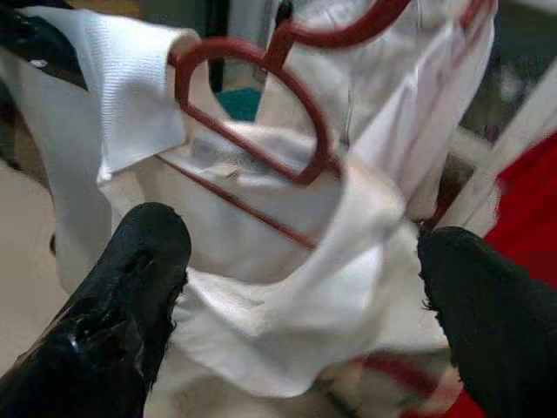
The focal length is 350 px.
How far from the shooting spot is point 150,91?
0.168 m

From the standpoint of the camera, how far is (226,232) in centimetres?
24.5

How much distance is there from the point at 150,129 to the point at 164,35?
47mm

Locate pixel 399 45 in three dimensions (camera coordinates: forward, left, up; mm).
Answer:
(504, -178, 234)

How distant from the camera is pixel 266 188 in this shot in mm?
204

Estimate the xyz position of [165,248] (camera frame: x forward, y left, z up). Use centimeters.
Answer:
(8.6, 2.7, -1.0)

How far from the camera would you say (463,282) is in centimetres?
8.2

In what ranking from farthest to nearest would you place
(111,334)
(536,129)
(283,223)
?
(536,129) → (283,223) → (111,334)

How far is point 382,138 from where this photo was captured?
1.277 ft

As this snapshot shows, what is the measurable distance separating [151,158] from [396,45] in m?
0.436

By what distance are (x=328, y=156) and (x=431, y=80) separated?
12.14 inches

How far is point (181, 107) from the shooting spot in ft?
0.585

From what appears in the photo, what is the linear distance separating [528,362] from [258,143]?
155 millimetres

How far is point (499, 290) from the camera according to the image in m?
0.072

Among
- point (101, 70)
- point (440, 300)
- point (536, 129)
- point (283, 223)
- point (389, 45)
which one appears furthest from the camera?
point (536, 129)

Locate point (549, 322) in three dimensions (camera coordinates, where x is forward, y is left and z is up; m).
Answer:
(0.062, -0.049, -0.021)

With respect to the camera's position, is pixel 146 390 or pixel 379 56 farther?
pixel 379 56

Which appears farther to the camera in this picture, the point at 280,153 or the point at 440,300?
the point at 280,153

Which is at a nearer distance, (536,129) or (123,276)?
(123,276)

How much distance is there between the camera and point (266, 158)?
19.1cm

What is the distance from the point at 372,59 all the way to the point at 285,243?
0.383m

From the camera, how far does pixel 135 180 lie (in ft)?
0.697

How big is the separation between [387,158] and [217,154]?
26.9 cm
